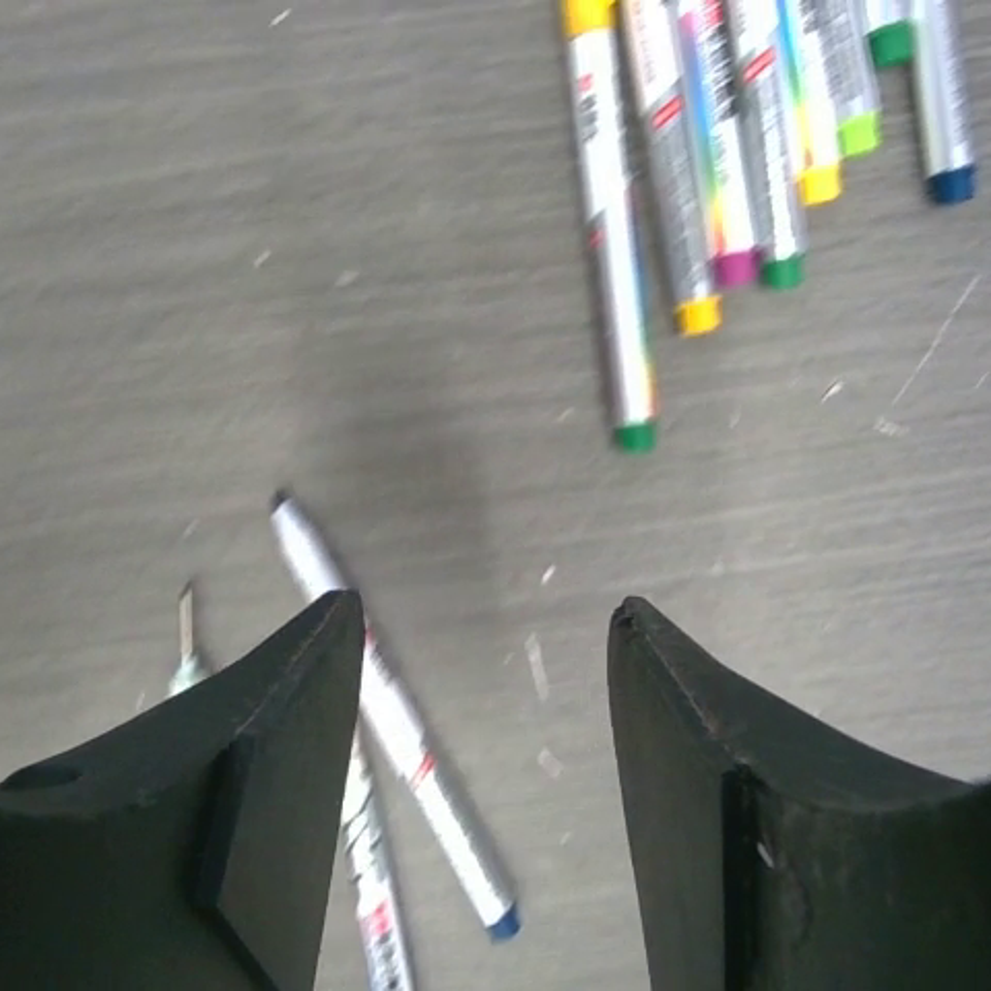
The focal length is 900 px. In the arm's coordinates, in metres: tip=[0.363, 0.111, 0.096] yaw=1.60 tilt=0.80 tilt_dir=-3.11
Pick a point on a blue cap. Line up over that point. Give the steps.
Blue cap: at (954, 184)
Spot straight below the gripper: (485, 553)
Gap right in the picture ≈ 0.114 m
Gap up in the picture ≈ 0.090 m
Picture right, in the arm's axes = (cos(yaw), sin(yaw)) = (cos(1.60), sin(1.60)) = (-0.029, 1.000)
Picture up, in the arm's axes = (-sin(yaw), cos(yaw)) = (-1.000, -0.029)
Move = gap right × picture right + gap up × picture up = 0.114 × (-0.029, 1.000) + 0.090 × (-1.000, -0.029) = (-0.093, 0.111) m
Target = tip + move = (0.363, 0.111) + (-0.093, 0.111) = (0.270, 0.222) m
Length of the move = √((-0.093)² + 0.111²) = 0.145 m
Lined up already (within 0.02 m)? 0.145 ≥ 0.02, so no
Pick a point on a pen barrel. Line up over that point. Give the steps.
Pen barrel: at (674, 166)
Spot straight below the gripper: (485, 553)
Gap right in the picture ≈ 0.046 m
Gap up in the picture ≈ 0.094 m
Picture right, in the arm's axes = (cos(yaw), sin(yaw)) = (cos(1.60), sin(1.60)) = (-0.029, 1.000)
Picture up, in the arm's axes = (-sin(yaw), cos(yaw)) = (-1.000, -0.029)
Move = gap right × picture right + gap up × picture up = 0.046 × (-0.029, 1.000) + 0.094 × (-1.000, -0.029) = (-0.095, 0.043) m
Target = tip + move = (0.363, 0.111) + (-0.095, 0.043) = (0.268, 0.154) m
Length of the move = √((-0.095)² + 0.043²) = 0.104 m
Lined up already (within 0.02 m)? 0.104 ≥ 0.02, so no
